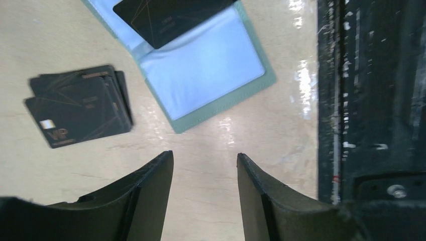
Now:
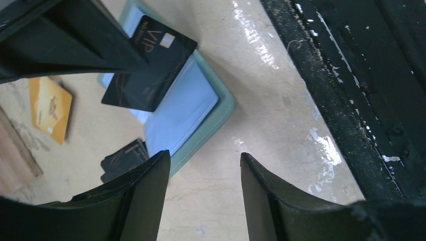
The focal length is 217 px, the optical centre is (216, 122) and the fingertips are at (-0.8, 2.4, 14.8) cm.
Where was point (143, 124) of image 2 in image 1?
[128, 51]
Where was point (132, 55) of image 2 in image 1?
out of view
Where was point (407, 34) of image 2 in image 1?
[402, 56]
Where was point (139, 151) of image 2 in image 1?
[107, 81]
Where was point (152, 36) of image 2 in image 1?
out of view
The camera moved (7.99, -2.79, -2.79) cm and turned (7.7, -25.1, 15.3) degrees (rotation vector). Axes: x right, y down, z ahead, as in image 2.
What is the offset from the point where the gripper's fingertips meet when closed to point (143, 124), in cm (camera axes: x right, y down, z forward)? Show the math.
Match in image 1: (128, 51)
Lens distortion: small
Corrected for the turn = (128, 51) rotated by (-7.7, 25.1, -15.3) degrees = (218, 97)
Parallax in x = 218 - 143 = 75 px
Pixels from centre = 218 - 216 = 2 px
Depth = (focal length × move right - pixels from centre × move ahead) / parallax = (217 × 7.99 - 2 × (-2.79)) / 75 = (1733.83 - (-5.58)) / 75 = 1739.41 / 75 = 23.2 cm
Right of the camera = (x - centre x) × depth / focal length = (143 - 216) × 23.2 / 217 = -7.8 cm
Down from the camera = (y - centre y) × depth / focal length = (124 - 122) × 23.2 / 217 = 0.2 cm
Offset = (right, down, depth) - fingertips = (-7.8, 0.2, 23.2) - (-0.8, 2.4, 14.8) = (-7.0, -2.2, 8.4) cm
Would the fingertips close on that exact spot? no
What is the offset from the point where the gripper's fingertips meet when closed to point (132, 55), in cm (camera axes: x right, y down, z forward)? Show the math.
Match in image 1: out of view, so can't triangulate
Depth ≈ 15.9 cm
Right of the camera = (x - centre x) × depth / focal length = (132 - 216) × 15.9 / 217 = -6.2 cm
Down from the camera = (y - centre y) × depth / focal length = (55 - 122) × 15.9 / 217 = -4.9 cm
Offset = (right, down, depth) - fingertips = (-6.2, -4.9, 15.9) - (-0.8, 2.4, 14.8) = (-5.4, -7.3, 1.1) cm
Would the fingertips close on that exact spot? no
